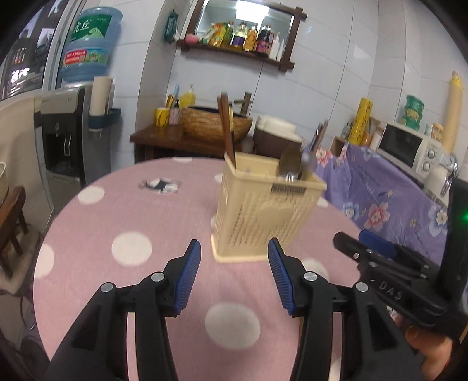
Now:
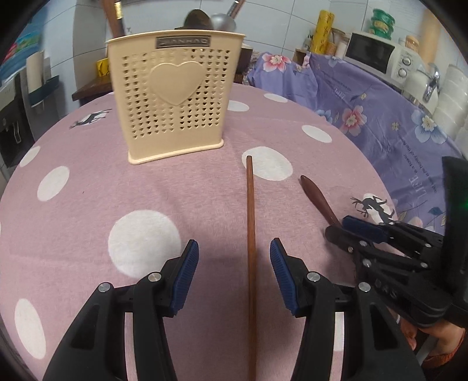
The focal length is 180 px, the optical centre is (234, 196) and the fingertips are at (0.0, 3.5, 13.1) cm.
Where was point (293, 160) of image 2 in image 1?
[329, 270]
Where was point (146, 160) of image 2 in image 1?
[230, 260]
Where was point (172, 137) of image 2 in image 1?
[254, 249]
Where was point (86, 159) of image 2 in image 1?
[168, 239]
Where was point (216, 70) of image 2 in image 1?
[299, 212]
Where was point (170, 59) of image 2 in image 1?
[276, 202]
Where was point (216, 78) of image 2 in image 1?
[297, 217]
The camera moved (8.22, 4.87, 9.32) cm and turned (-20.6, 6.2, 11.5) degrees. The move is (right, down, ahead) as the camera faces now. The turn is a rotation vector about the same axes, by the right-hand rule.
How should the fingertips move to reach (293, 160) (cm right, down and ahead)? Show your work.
Match in image 1: (329, 270)
Lens distortion: too large to triangulate
Depth ≈ 25.3 cm
Right of the camera ≈ 8.7 cm
Down from the camera ≈ -5.3 cm
Offset = (right, down, depth) − fingertips = (8.7, -5.3, 25.3) − (0.0, 3.5, 13.1) = (8.7, -8.8, 12.2) cm
Is that point where the fingertips would close? no
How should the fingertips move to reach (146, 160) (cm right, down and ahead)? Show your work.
Match in image 1: (230, 260)
Lens distortion: too large to triangulate
Depth ≈ 20.4 cm
Right of the camera ≈ -11.1 cm
Down from the camera ≈ -4.6 cm
Offset = (right, down, depth) − fingertips = (-11.1, -4.6, 20.4) − (0.0, 3.5, 13.1) = (-11.1, -8.1, 7.3) cm
Is that point where the fingertips would close? no
